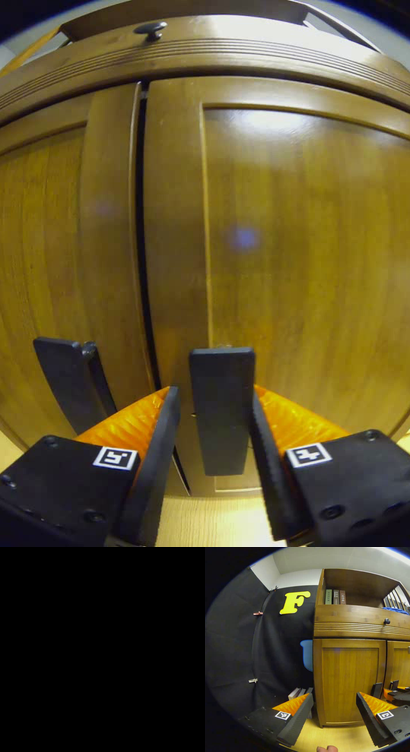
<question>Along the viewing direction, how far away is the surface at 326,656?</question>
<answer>Estimated at 31.6 cm.</answer>
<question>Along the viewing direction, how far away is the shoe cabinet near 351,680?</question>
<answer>Estimated at 29.2 cm.</answer>
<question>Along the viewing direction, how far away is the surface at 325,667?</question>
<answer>Estimated at 31.7 cm.</answer>
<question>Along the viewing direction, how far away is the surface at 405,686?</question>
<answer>Estimated at 20.6 cm.</answer>
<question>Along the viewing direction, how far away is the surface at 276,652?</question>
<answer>Estimated at 82.8 cm.</answer>
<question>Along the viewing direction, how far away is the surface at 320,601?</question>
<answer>Estimated at 41.5 cm.</answer>
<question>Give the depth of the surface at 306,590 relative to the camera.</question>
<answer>Looks like 81.2 cm.</answer>
